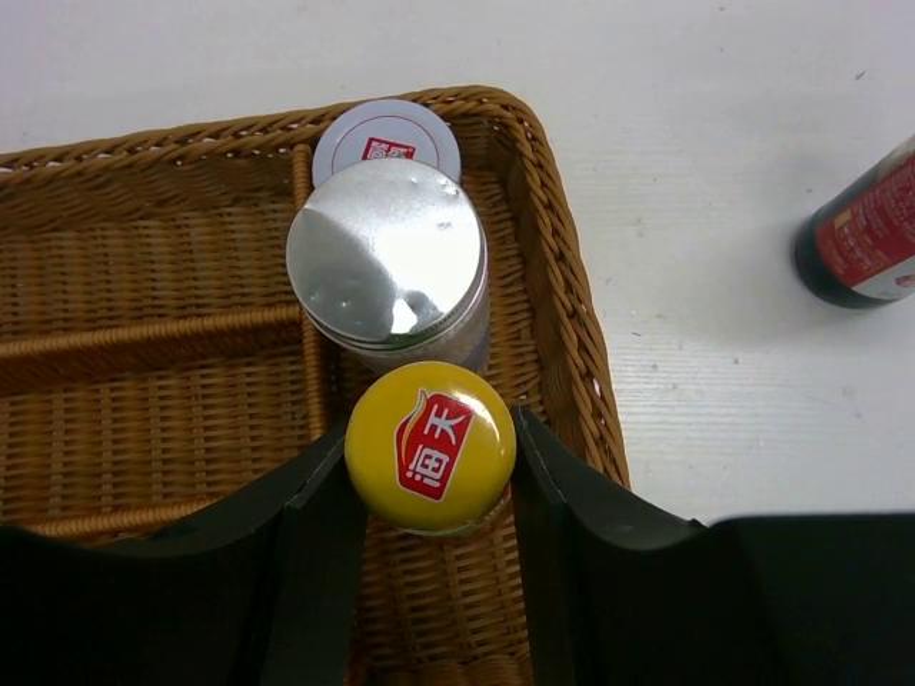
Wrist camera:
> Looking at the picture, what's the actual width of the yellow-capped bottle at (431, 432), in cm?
The yellow-capped bottle at (431, 432): about 3.3 centimeters.
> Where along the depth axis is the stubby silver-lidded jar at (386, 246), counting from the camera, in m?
Roughly 0.162 meters from the viewpoint.
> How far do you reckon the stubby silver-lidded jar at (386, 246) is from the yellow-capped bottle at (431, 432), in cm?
Just about 7.3 centimeters.
